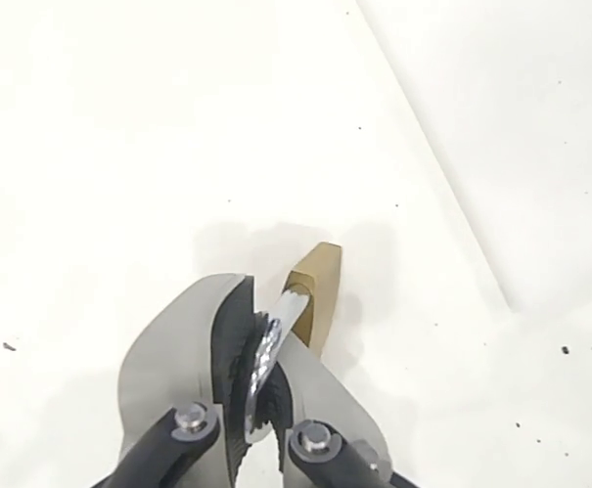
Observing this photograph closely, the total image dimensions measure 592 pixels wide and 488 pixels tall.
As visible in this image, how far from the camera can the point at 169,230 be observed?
6.35 inches

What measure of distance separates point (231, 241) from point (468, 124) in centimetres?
8.7

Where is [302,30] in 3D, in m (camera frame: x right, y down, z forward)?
(0.002, -0.068, 0.162)

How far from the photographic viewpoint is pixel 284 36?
16.2cm

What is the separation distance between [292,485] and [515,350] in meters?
0.120

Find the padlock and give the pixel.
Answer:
(317,288)

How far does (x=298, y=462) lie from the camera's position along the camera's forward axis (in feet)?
0.237

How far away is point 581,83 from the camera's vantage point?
0.165 metres

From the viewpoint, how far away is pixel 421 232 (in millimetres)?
164

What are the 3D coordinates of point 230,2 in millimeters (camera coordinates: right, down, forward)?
(-21, -78, 161)

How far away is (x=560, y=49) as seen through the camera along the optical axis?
16.4 cm

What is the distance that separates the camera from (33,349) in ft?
0.525

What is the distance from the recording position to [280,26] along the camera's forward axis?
16.2cm

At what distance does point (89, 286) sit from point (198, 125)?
67 millimetres

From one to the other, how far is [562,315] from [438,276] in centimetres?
4.7
